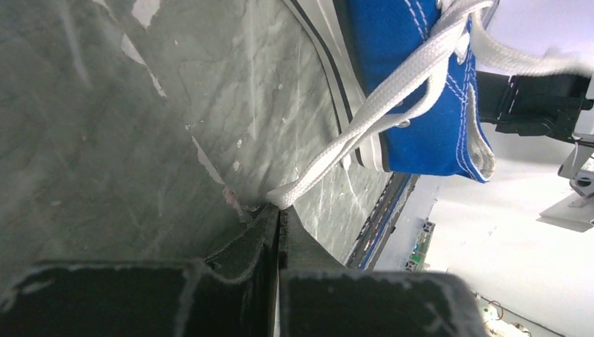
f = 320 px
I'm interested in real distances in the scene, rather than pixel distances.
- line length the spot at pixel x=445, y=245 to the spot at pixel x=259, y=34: 2111 millimeters
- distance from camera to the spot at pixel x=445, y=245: 1937 millimeters
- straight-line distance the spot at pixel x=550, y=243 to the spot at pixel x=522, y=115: 1404 millimeters
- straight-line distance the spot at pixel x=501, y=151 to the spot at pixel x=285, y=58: 1229 millimeters
